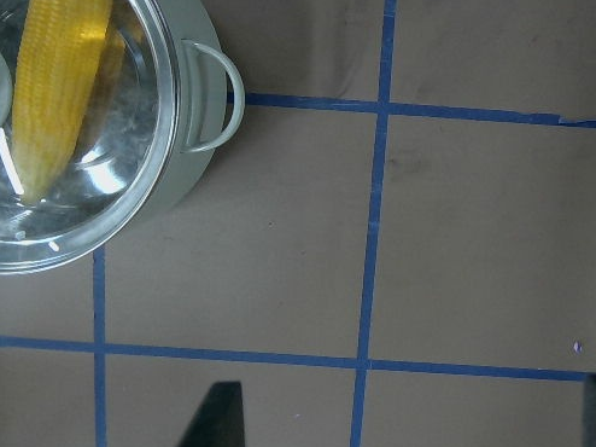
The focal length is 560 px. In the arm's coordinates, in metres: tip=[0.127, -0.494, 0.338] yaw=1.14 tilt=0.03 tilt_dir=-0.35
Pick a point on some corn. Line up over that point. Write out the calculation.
Corn: pixel (70, 0)
Spot straight below the gripper: (380, 201)
Gap right in the picture ≈ -0.207 m
Gap up in the picture ≈ 0.157 m
Picture right, in the arm's axes = (cos(yaw), sin(yaw)) = (cos(1.14), sin(1.14)) = (0.418, 0.909)
Picture up, in the arm's axes = (-sin(yaw), cos(yaw)) = (-0.909, 0.418)
Move = gap right × picture right + gap up × picture up = -0.207 × (0.418, 0.909) + 0.157 × (-0.909, 0.418) = (-0.229, -0.123) m
Target = tip + move = (0.127, -0.494) + (-0.229, -0.123) = (-0.102, -0.617) m
Length of the move = √((-0.229)² + (-0.123)²) = 0.260 m
Already lined up (within 0.02 m)? 0.260 ≥ 0.02, so no
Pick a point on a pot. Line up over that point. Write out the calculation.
Pot: pixel (103, 64)
Spot straight below the gripper: (380, 201)
Gap right in the picture ≈ -0.204 m
Gap up in the picture ≈ 0.118 m
Picture right, in the arm's axes = (cos(yaw), sin(yaw)) = (cos(1.14), sin(1.14)) = (0.418, 0.909)
Picture up, in the arm's axes = (-sin(yaw), cos(yaw)) = (-0.909, 0.418)
Move = gap right × picture right + gap up × picture up = -0.204 × (0.418, 0.909) + 0.118 × (-0.909, 0.418) = (-0.193, -0.136) m
Target = tip + move = (0.127, -0.494) + (-0.193, -0.136) = (-0.066, -0.630) m
Length of the move = √((-0.193)² + (-0.136)²) = 0.236 m
Already lined up (within 0.02 m)? 0.236 ≥ 0.02, so no
